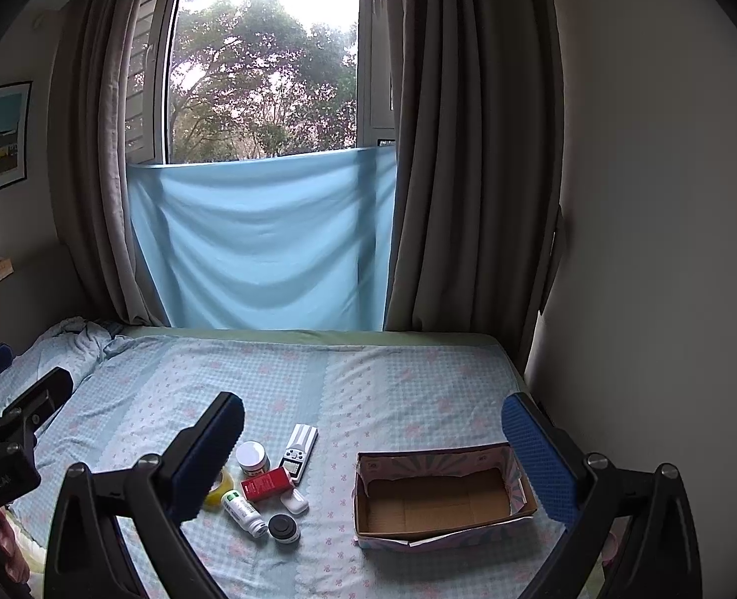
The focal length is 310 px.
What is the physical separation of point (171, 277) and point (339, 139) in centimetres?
97.9

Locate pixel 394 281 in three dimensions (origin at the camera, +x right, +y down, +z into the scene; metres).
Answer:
(0.087, -0.062, 1.033)

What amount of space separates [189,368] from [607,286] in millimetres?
1286

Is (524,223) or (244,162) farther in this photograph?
(244,162)

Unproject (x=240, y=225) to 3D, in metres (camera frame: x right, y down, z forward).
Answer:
(-0.517, -0.302, 1.132)

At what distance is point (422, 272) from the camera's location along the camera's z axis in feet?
3.291

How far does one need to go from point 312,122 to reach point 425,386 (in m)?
1.008

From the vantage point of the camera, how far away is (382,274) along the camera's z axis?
1233 millimetres

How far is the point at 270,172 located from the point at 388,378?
0.856 m

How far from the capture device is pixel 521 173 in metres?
0.834

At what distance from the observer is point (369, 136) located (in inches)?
39.48

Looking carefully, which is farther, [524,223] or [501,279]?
[501,279]

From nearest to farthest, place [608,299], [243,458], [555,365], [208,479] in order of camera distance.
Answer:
1. [208,479]
2. [243,458]
3. [608,299]
4. [555,365]

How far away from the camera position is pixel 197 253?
1.180 m

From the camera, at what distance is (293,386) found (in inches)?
32.43

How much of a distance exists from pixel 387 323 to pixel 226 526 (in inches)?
33.62

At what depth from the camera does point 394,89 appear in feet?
2.639

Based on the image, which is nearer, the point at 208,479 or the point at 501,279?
the point at 208,479

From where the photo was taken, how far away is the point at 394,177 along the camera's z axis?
3.475 feet

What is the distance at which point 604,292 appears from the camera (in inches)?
25.45

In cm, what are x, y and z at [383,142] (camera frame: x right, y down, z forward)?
(5.5, -57.9, 101.7)

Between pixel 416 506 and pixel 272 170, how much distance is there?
45.44 inches

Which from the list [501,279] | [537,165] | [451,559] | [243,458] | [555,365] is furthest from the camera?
[501,279]
